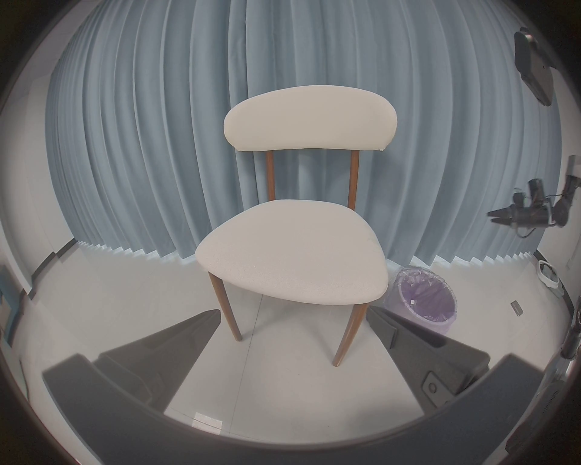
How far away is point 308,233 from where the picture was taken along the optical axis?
0.353 m

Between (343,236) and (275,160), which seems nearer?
(343,236)

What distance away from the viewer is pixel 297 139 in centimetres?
40.7

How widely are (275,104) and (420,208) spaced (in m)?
0.726

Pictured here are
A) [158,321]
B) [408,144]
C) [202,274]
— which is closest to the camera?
[408,144]

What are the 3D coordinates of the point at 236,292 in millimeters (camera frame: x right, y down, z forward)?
(-266, 295, 721)

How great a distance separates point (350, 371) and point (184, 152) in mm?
1082

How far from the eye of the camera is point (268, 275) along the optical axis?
25.6 centimetres

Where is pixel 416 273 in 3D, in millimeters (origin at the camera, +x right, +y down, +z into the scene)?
(452, 145, 457)

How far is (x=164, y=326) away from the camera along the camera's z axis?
0.535 m

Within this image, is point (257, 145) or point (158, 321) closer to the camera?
point (257, 145)

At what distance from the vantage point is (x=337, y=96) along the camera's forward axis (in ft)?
1.004

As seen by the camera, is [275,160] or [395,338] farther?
[275,160]

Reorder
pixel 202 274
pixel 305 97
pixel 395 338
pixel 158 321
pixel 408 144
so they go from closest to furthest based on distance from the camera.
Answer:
pixel 395 338
pixel 305 97
pixel 408 144
pixel 158 321
pixel 202 274

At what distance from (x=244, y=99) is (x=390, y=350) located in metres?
0.685

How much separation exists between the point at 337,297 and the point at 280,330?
1.529 feet

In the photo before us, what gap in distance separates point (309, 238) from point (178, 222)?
80.8cm

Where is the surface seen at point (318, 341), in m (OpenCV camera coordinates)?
(0.109, 0.416, 0.522)

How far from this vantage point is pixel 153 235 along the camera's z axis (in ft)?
2.610

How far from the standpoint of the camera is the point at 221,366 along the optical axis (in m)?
0.435

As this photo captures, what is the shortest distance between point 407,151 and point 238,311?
3.108ft

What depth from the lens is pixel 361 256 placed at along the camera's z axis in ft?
0.905

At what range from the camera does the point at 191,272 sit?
32.29 inches
